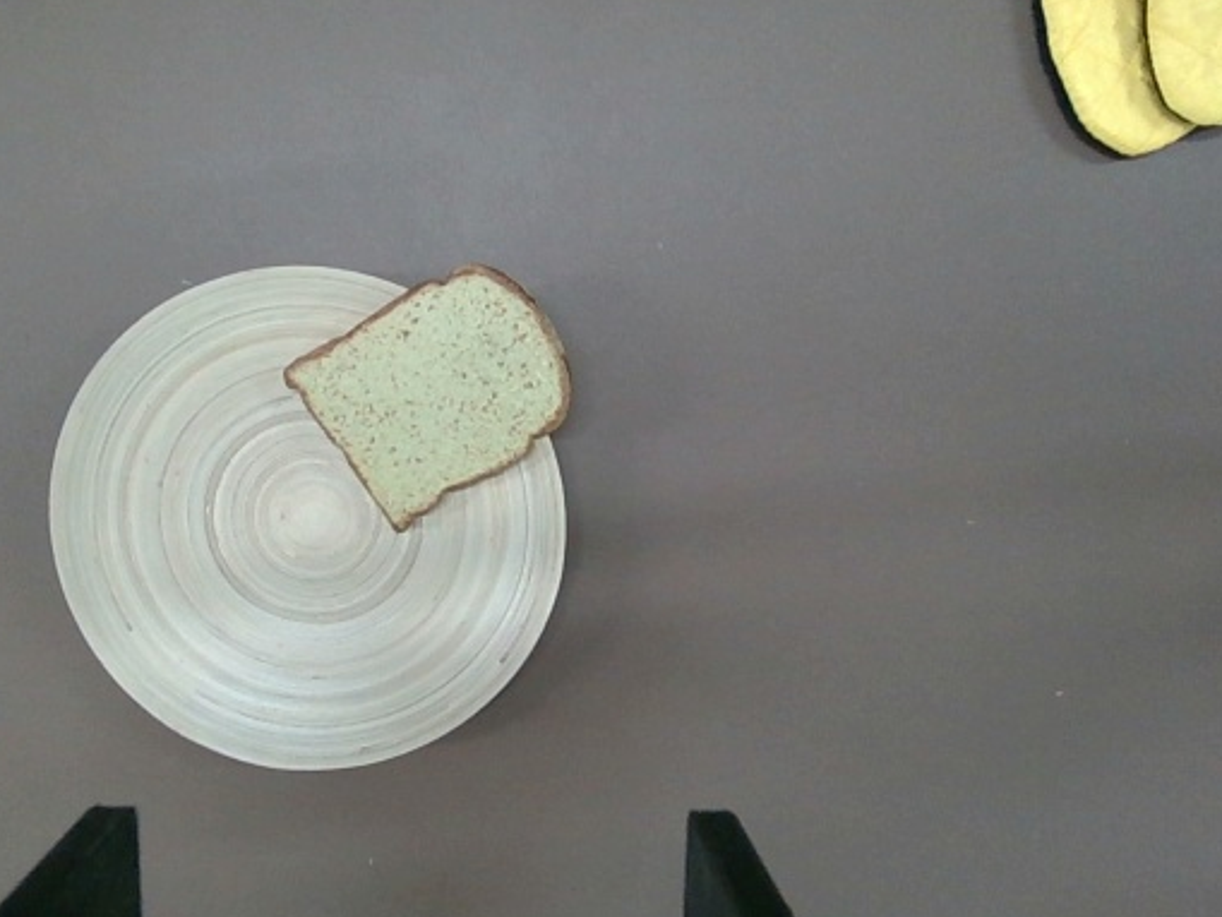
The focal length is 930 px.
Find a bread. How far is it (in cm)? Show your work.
Location: (433, 390)
Endpoints: (343, 451), (551, 322)
Size in the image = sqrt((551 - 343)^2 + (451 - 322)^2) = 245 px
Actual size: about 14.2 cm
Depth = focal length * actual size / size in the image = 930 * 14.2 / 245 = 53.9 cm
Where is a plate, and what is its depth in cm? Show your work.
Location: (238, 589)
Endpoints: (116, 342), (480, 711)
Size in the image = sqrt((480 - 116)^2 + (711 - 342)^2) = 518 px
Actual size: about 30.1 cm
Depth = focal length * actual size / size in the image = 930 * 30.1 / 518 = 54.0 cm
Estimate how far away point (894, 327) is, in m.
0.55
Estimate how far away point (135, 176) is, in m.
0.54
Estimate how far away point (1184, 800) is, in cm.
60.0
